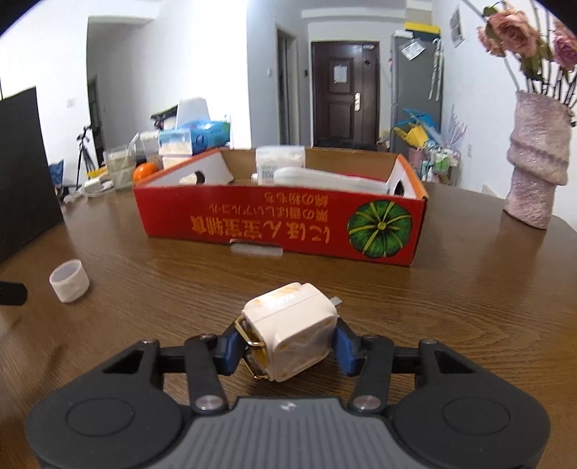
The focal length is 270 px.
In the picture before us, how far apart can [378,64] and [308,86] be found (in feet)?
4.18

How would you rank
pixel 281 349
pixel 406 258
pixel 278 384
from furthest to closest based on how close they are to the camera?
pixel 406 258 → pixel 278 384 → pixel 281 349

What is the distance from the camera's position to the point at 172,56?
230.8 centimetres

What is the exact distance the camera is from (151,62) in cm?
241.7

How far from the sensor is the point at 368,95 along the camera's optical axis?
3774 mm

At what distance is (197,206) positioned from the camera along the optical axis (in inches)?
10.68

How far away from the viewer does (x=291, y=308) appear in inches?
4.74

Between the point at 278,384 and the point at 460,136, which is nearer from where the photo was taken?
the point at 278,384

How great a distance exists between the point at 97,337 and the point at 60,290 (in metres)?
0.09

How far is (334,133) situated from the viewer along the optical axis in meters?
4.37

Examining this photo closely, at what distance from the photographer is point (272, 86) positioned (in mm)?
2871

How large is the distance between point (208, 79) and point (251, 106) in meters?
0.62

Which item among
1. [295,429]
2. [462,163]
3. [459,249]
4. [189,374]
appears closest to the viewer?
[295,429]

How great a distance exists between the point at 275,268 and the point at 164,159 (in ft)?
1.38

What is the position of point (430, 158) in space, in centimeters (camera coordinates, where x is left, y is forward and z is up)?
(-103.9, 168.9, 75.4)

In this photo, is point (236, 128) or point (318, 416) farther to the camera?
point (236, 128)

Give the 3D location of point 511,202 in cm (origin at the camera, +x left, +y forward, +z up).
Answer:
(-41.5, 36.6, 10.8)

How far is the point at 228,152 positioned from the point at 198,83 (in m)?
2.85

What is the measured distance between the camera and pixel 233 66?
2.25m

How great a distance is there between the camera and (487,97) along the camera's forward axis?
0.99 m

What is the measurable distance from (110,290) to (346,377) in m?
0.23

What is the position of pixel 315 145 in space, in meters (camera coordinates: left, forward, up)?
(-0.475, 4.601, 2.121)

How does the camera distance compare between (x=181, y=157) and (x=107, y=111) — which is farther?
(x=107, y=111)
